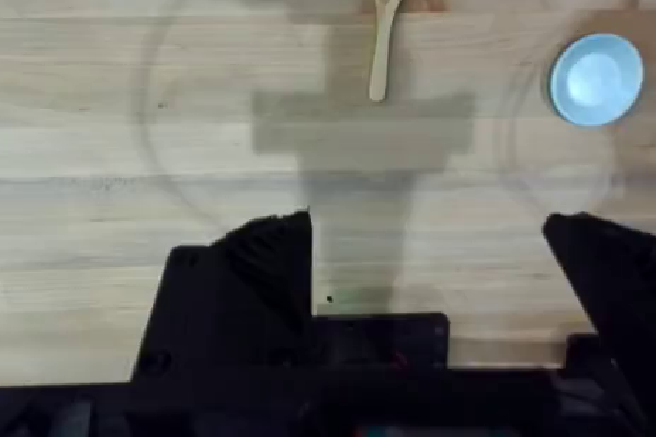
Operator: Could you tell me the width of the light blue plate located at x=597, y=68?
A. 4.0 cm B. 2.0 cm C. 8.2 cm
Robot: C.
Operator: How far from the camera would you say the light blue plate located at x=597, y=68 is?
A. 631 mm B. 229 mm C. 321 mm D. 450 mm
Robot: D.
